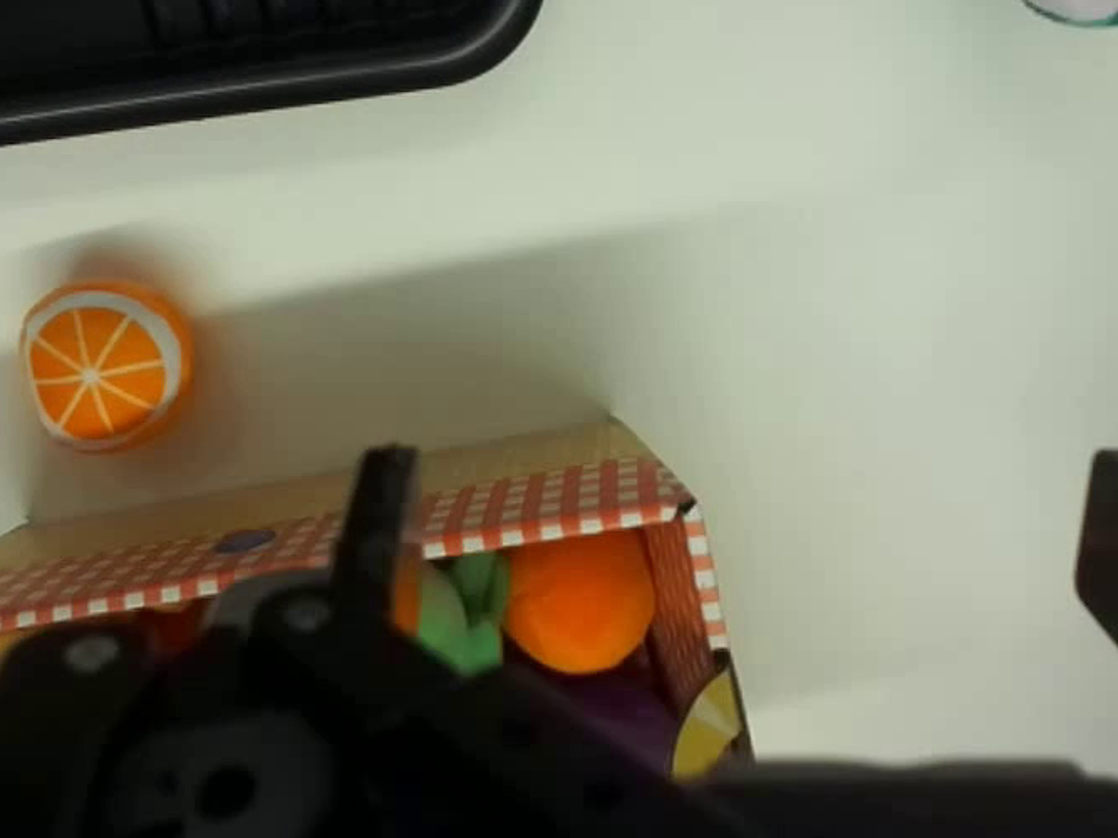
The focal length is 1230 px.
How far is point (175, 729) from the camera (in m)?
0.11
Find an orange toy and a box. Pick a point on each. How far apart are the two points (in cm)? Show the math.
Orange toy: at (104, 339), depth ≈ 37.5 cm
Box: at (559, 485), depth ≈ 35.3 cm
Difference in the image plane ≈ 14.4 cm
Depth difference = 37.5 - 35.3 = 2.2 cm
Distance = √(difference in the image plane² + depth difference²) = √(14.4² + 2.2²) = 14.6 cm
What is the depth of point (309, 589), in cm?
11.9
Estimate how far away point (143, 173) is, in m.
0.39
